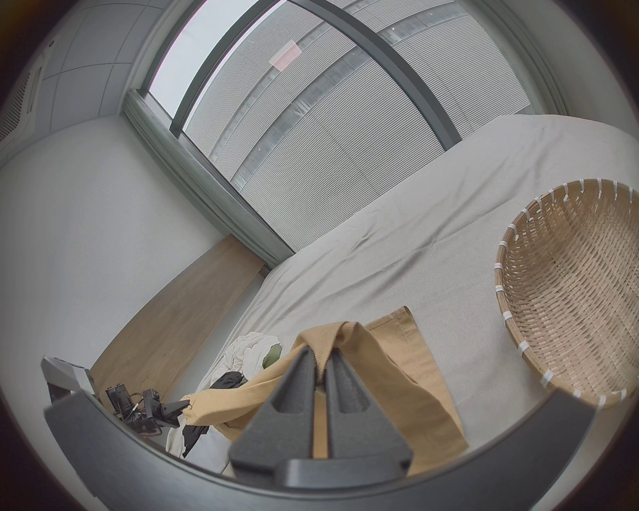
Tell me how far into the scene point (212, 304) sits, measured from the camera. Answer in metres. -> 0.952 metres
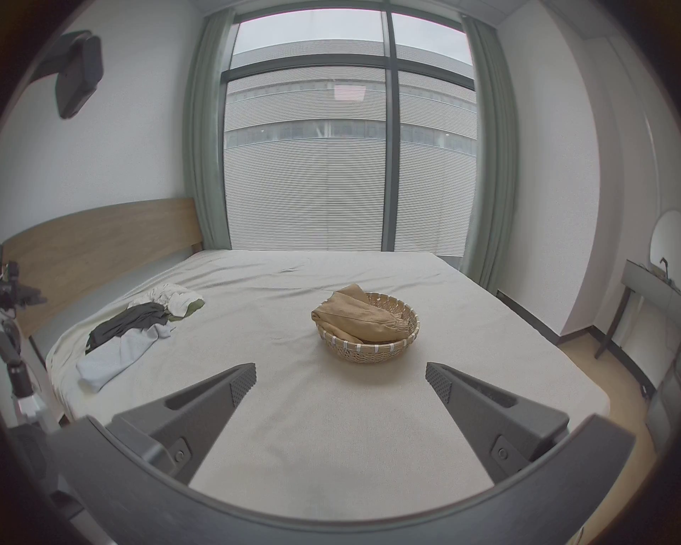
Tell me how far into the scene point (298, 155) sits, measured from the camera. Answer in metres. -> 1.275 metres
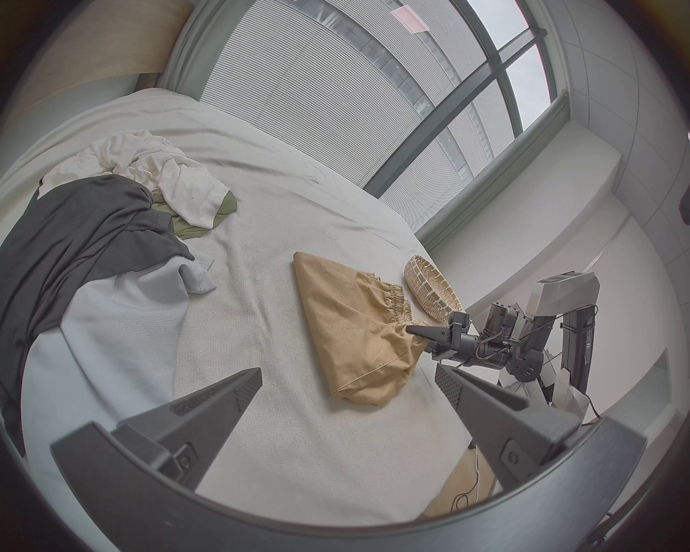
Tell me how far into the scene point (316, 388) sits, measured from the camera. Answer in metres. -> 0.217 metres
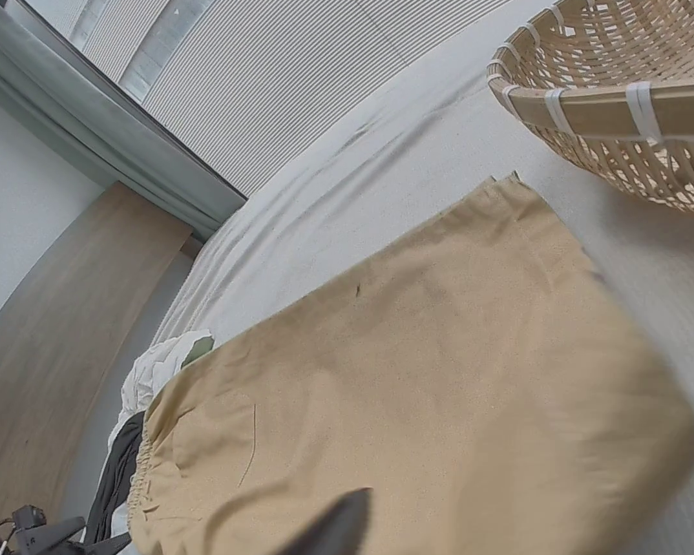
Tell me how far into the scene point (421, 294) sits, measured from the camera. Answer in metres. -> 0.158 metres
